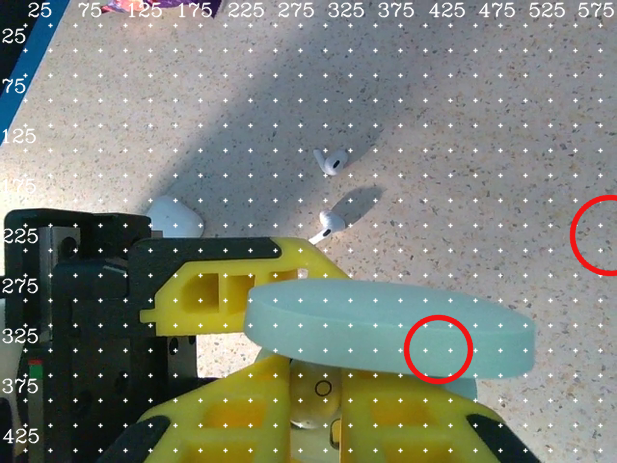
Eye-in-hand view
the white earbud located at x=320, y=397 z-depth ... 9.4 centimetres
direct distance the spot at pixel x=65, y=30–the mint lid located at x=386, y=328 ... 62.2 centimetres
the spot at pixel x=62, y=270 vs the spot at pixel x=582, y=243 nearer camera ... The spot at pixel x=62, y=270
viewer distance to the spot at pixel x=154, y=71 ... 41.5 centimetres
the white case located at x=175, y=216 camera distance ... 33.7 centimetres
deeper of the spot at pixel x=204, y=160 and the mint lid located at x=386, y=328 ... The spot at pixel x=204, y=160
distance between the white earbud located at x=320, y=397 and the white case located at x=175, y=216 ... 27.8 centimetres
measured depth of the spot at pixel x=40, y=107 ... 48.0 centimetres
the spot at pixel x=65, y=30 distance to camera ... 49.7 centimetres
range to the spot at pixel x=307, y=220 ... 31.0 centimetres
